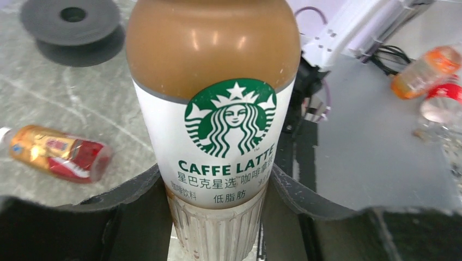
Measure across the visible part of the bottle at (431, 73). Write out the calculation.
Physical size ≈ 8.5 cm
Edges: (420, 57), (437, 83)
Apparent size = sqrt((437 - 420)^2 + (83 - 57)^2) = 31 px
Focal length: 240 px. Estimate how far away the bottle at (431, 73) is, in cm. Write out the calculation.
Depth = focal length * physical size / apparent size = 240 * 8.5 / 31 = 65.8 cm
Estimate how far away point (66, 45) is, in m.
0.485
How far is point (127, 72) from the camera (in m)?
0.563
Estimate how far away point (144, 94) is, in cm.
6.4
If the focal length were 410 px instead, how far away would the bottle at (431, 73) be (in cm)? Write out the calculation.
Depth = focal length * physical size / apparent size = 410 * 8.5 / 31 = 112.4 cm
